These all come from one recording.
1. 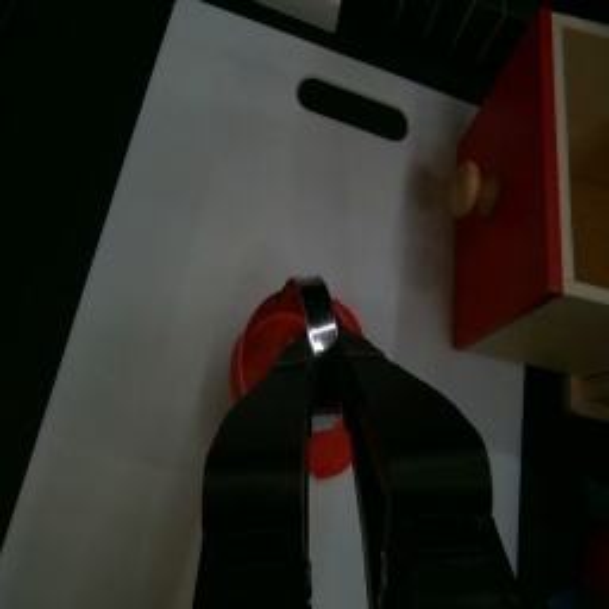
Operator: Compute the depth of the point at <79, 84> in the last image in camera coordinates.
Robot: ~27.2 cm
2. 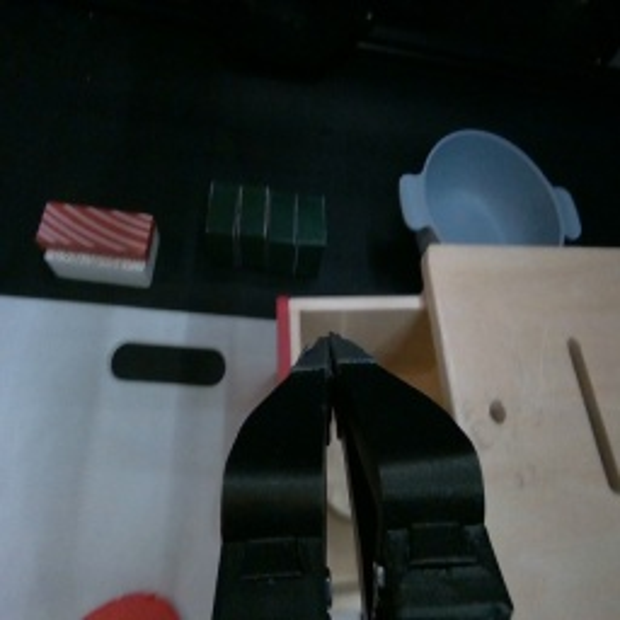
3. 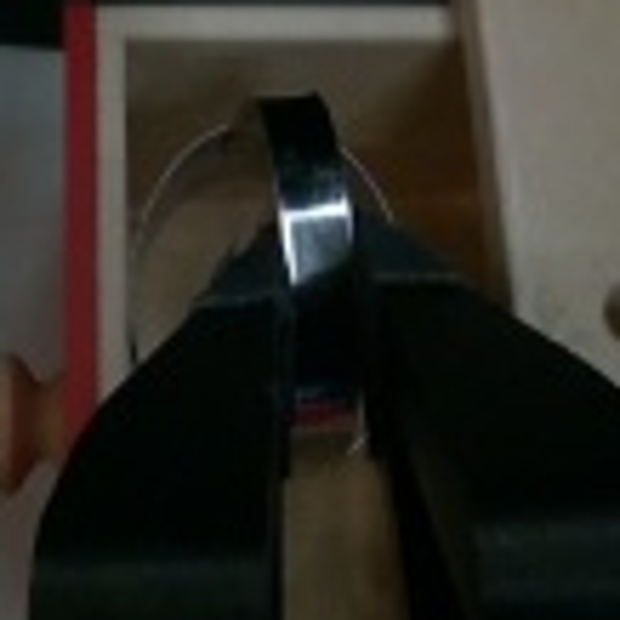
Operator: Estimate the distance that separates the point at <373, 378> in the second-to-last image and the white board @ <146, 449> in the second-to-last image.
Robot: ~22.5 cm
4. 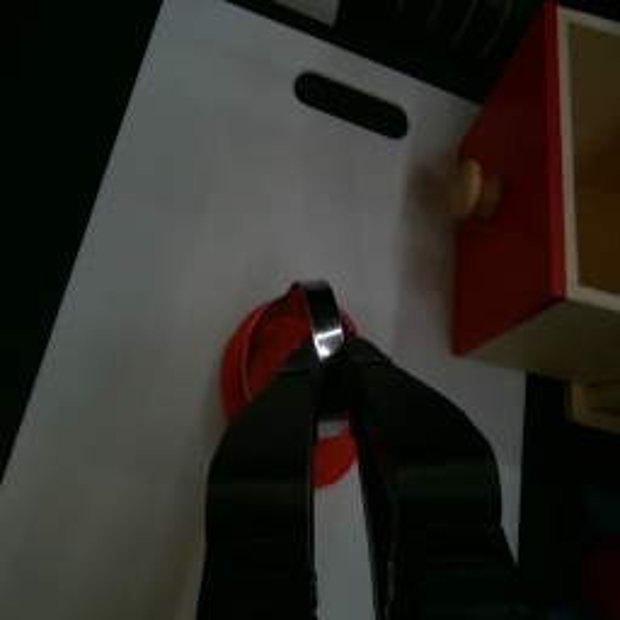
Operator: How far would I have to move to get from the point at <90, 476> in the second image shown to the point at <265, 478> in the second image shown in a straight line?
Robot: ~24.8 cm
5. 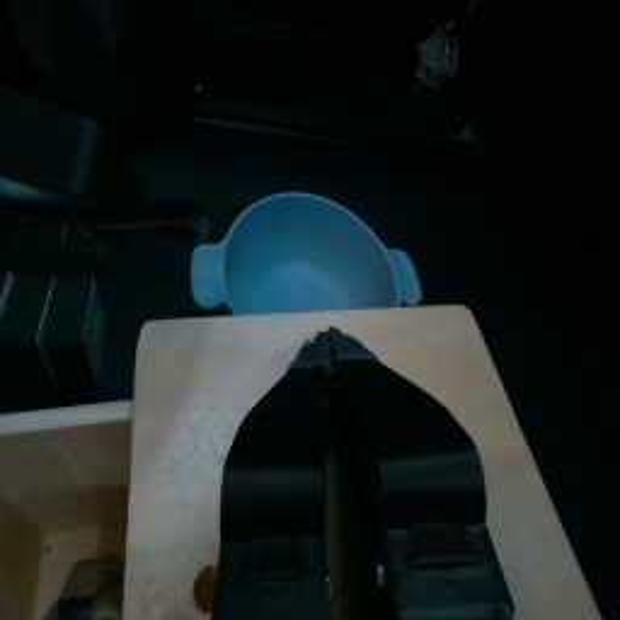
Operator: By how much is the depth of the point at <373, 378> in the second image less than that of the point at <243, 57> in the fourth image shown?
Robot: 17.5 cm
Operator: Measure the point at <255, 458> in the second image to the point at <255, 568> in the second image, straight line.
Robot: ~1.5 cm
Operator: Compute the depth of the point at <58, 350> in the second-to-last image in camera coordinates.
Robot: ~21.8 cm
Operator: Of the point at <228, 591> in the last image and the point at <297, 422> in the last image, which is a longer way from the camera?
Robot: The point at <297, 422> in the last image
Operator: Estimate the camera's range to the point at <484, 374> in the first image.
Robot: ~25.5 cm
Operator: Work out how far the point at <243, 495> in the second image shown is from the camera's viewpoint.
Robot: ~7.2 cm
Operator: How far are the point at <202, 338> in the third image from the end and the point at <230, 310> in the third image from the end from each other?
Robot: ~0.8 cm
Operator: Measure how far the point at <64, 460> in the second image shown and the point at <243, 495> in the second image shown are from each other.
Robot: ~25.7 cm
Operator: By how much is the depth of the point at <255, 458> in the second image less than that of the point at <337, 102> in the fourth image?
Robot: 20.5 cm
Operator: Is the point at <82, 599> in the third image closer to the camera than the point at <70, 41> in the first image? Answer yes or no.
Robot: Yes
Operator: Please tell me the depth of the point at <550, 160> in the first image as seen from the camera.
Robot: ~18.8 cm
